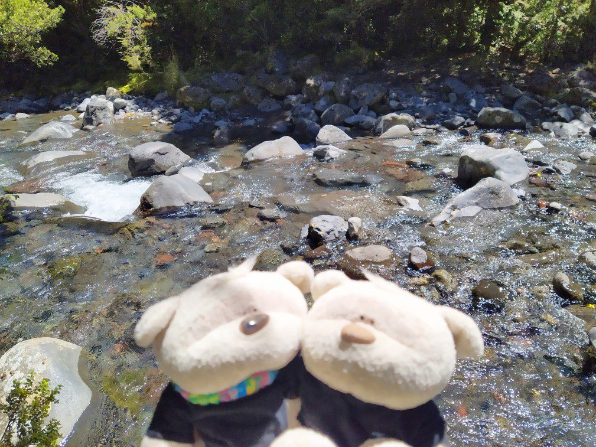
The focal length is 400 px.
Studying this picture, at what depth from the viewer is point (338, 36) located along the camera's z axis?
13025 mm

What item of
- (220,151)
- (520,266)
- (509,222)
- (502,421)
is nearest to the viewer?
(502,421)

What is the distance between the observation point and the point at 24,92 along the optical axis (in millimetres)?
17785

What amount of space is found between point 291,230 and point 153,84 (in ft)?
41.9

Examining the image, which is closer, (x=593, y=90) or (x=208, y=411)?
(x=208, y=411)

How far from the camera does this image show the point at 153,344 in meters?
1.27

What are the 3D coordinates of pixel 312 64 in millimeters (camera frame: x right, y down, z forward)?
(479, -5161, 13058)

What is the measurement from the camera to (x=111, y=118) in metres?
12.7

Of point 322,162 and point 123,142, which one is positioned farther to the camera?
point 123,142

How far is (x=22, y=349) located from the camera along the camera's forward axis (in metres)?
2.77

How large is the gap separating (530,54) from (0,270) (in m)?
13.4

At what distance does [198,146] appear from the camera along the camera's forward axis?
10.0 meters

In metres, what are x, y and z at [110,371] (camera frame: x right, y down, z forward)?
(-1.38, 1.09, 2.95)

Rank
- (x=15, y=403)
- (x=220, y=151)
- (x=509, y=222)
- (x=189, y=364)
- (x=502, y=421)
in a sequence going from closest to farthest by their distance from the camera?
(x=189, y=364), (x=15, y=403), (x=502, y=421), (x=509, y=222), (x=220, y=151)

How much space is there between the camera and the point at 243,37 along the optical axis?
14871mm

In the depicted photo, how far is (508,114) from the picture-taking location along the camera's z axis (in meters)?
8.88

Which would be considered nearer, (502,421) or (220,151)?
(502,421)

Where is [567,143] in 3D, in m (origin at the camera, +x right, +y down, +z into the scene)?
(5.18, -1.55, 7.73)

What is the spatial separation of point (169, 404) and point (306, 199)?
4918 mm

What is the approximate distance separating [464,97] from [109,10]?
13.7 meters

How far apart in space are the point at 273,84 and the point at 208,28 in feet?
14.6

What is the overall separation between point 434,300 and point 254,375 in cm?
272

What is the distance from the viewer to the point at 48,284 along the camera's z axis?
4178mm
